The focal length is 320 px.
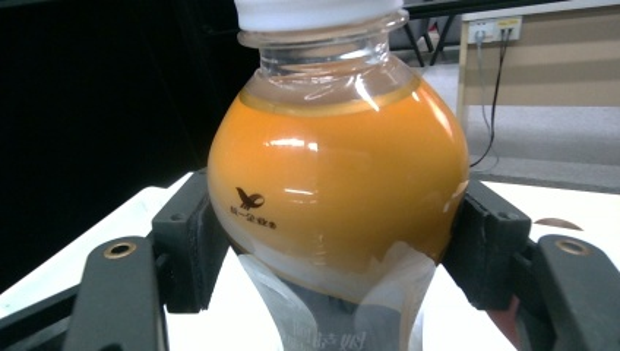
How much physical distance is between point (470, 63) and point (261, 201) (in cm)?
147.0

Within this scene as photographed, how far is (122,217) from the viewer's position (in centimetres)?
35.8

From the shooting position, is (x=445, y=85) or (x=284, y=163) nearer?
(x=284, y=163)

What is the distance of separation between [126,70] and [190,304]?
1.309 meters

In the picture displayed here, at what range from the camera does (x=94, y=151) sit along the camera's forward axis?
1075 mm

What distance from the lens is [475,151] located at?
159.4 centimetres

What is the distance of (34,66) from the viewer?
919mm

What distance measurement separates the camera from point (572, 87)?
46.83 inches

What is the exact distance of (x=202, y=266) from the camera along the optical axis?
78 millimetres

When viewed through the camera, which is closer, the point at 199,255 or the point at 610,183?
the point at 199,255

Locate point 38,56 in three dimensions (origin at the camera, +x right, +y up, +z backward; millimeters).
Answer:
(-794, 348, -926)

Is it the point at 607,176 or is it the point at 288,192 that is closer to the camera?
the point at 288,192

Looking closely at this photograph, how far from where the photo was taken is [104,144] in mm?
1101

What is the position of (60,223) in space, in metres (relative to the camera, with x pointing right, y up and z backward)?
(-0.794, -0.154, -1.008)

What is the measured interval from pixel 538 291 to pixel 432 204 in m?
0.028

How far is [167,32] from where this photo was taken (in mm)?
1263

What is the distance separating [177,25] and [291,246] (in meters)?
1.486
